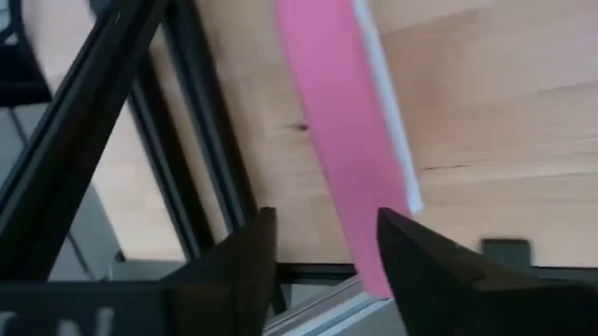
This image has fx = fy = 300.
The spot at (x=395, y=47) lies at roughly 17.5 cm from the camera.
Of the pair the spot at (x=537, y=184) and the flat pink strip at pixel (x=341, y=121), the one farther out is the spot at (x=537, y=184).
The scene depth at the spot at (x=69, y=171) is 12.8 cm.
